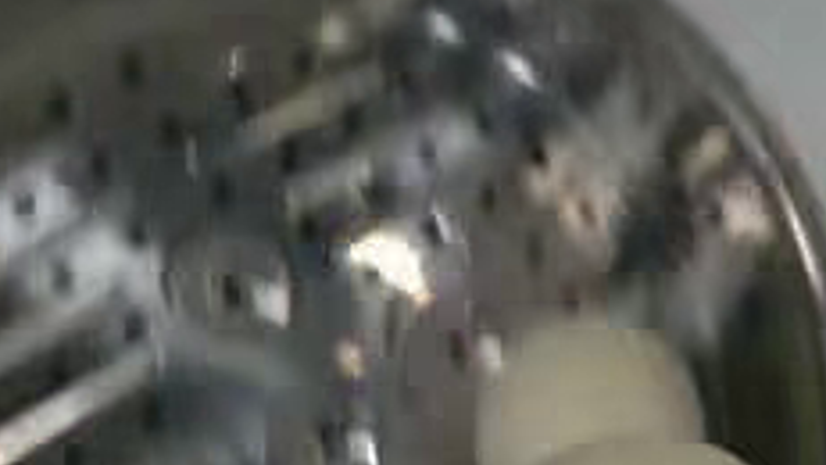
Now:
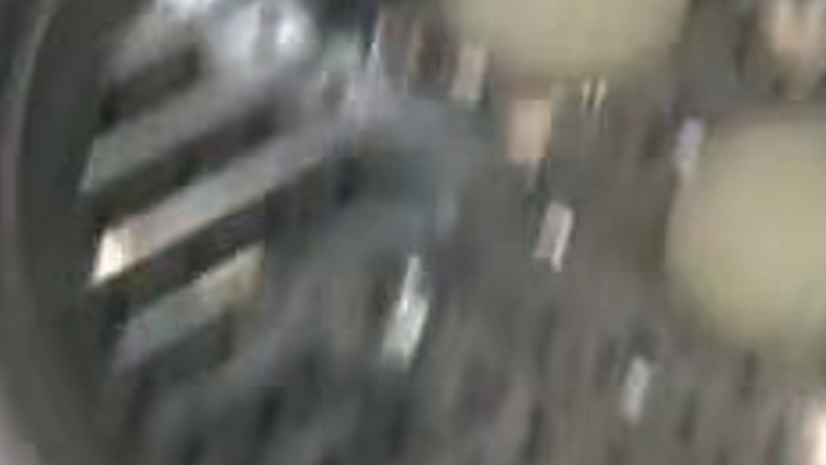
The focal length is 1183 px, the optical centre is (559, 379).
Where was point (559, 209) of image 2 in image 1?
[364, 432]
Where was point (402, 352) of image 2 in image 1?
out of view
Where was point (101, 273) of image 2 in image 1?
out of view
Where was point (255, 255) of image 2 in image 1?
out of view
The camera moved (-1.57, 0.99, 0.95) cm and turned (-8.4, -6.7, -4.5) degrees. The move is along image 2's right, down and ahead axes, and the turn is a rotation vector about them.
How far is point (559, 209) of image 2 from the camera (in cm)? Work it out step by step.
In image 1: (364, 432)
Lens distortion: small
Corrected for the turn = (364, 432) rotated by (8.4, 6.7, 4.5) degrees = (507, 249)
Disparity in x = 507 - 559 = -52 px
Pixels from centre = 507 - 559 = -52 px
Depth = (focal length * move right - pixels from centre * move ahead) / disparity = (1183 * (-1.57) - (-52) * 0.95) / (-52) = (-1857.31 - (-49.4)) / (-52) = -1807.91 / (-52) = 34.8 cm
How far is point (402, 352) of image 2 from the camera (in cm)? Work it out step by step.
In image 1: out of view, so can't triangulate
Estimated depth: about 34.3 cm
